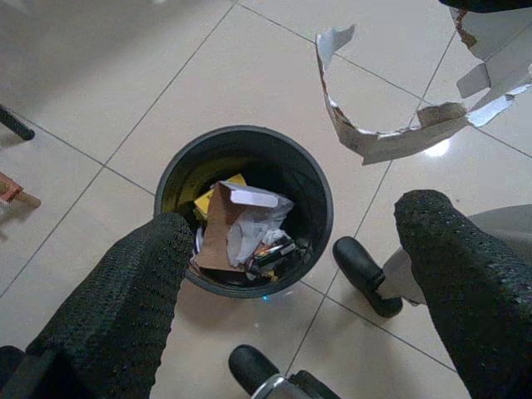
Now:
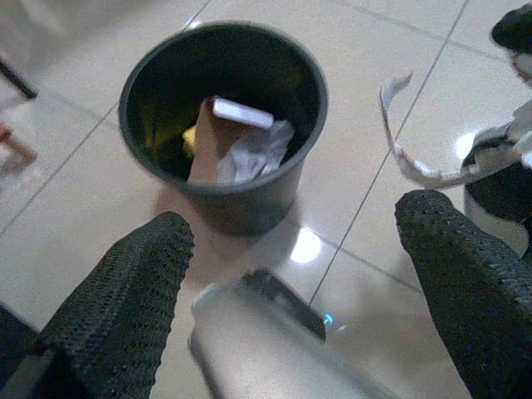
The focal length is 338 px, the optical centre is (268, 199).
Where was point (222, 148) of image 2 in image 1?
[231, 218]
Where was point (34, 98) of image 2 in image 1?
[32, 139]
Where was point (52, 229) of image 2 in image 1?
[64, 276]
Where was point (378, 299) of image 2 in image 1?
[357, 340]
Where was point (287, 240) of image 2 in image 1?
hidden
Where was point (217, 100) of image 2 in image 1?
[233, 190]
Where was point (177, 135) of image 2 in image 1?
[189, 204]
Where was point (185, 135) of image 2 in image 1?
[197, 201]
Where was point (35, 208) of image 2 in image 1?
[44, 255]
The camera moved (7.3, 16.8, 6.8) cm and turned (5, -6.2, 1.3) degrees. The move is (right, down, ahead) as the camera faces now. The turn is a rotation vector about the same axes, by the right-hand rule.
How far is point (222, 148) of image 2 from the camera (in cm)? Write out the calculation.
Same point in image 1: (231, 218)
Lens distortion: small
Without the rotation = (231, 218) rotated by (-5, 6.2, -1.3) degrees = (268, 248)
Disparity in y = 248 - 148 = 100 px
Pixels from centre = 248 - 199 = 49 px
Depth = (focal length * move down - pixels from centre * move ahead) / disparity = (338 * 16.8 - 49 * 6.8) / 100 = (5678.4 - 333.2) / 100 = 5345.2 / 100 = 53.5 cm
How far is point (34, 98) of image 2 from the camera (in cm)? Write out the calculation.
Same point in image 1: (32, 139)
Lens distortion: small
Without the rotation = (32, 139) rotated by (-5, 6.2, -1.3) degrees = (84, 176)
Disparity in y = 176 - 98 = 78 px
Pixels from centre = 176 - 199 = -23 px
Depth = (focal length * move down - pixels from centre * move ahead) / disparity = (338 * 16.8 - (-23) * 6.8) / 78 = (5678.4 - (-156.4)) / 78 = 5834.8 / 78 = 74.8 cm
